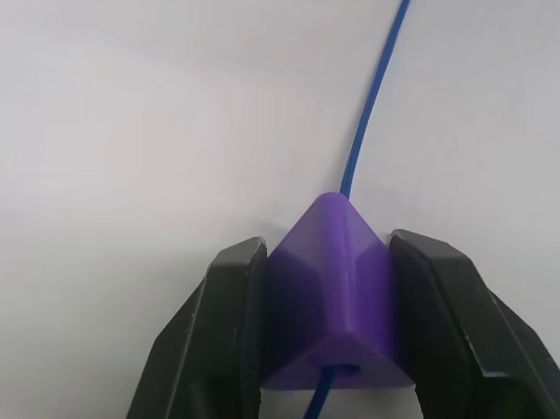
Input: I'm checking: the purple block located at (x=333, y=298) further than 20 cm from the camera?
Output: no
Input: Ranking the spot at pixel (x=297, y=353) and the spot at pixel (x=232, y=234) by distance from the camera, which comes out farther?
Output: spot at pixel (x=232, y=234)
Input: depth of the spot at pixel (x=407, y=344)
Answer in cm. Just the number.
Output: 7.7
